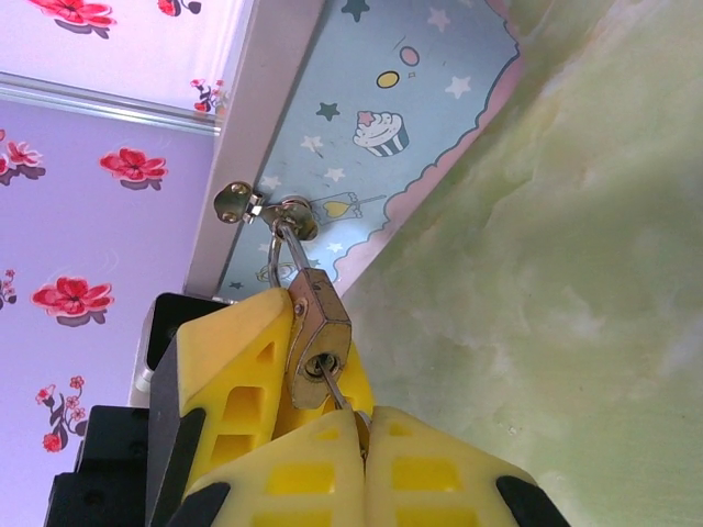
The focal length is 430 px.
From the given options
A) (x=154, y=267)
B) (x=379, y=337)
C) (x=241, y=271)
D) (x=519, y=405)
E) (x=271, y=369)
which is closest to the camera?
(x=271, y=369)

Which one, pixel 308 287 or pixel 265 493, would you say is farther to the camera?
pixel 308 287

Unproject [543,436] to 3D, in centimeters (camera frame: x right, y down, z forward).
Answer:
(6.1, 5.6, 13.8)

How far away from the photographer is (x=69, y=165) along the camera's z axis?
0.783 m

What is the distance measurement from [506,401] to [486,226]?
6.5 centimetres

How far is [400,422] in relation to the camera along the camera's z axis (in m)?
0.083

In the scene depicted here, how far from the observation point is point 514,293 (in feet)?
0.498

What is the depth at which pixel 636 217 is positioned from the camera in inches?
4.54

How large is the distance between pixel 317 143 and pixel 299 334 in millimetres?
63

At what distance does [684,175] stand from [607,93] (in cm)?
3.4

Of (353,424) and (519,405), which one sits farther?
(519,405)

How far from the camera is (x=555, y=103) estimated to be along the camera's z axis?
140 millimetres

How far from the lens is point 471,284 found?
0.172 meters

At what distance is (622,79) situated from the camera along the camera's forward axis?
0.121m

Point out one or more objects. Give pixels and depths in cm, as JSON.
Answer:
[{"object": "key", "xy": [333, 387], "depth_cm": 10.6}, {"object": "padlock", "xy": [319, 329], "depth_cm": 10.0}]

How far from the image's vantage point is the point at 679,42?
0.354 feet

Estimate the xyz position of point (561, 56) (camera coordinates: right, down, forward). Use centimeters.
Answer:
(6.8, -6.8, 13.9)

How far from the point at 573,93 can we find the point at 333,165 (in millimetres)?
80
